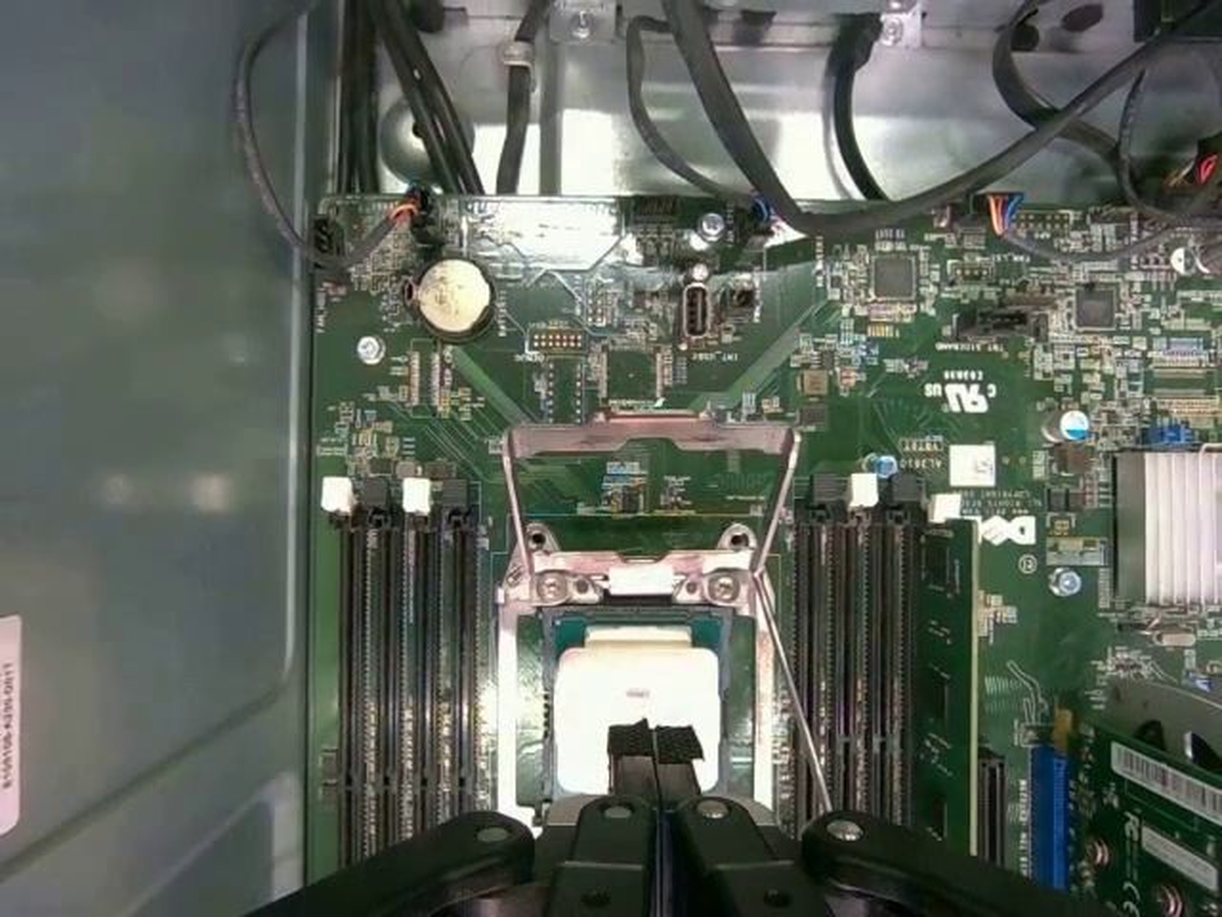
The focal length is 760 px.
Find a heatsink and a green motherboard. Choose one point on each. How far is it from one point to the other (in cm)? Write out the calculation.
Heatsink: pixel (1169, 495), depth ~ 20.6 cm
Green motherboard: pixel (884, 421), depth ~ 21.5 cm
Offset across the image ~ 7.9 cm
Depth offset = 21.5 - 20.6 = 0.9 cm
Total distance = sqrt(offset across the image**2 + depth offset**2) = sqrt(7.9**2 + 0.9**2) = 8.0 cm
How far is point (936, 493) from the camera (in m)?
0.215
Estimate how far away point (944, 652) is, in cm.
19.4
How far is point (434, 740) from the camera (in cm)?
20.9
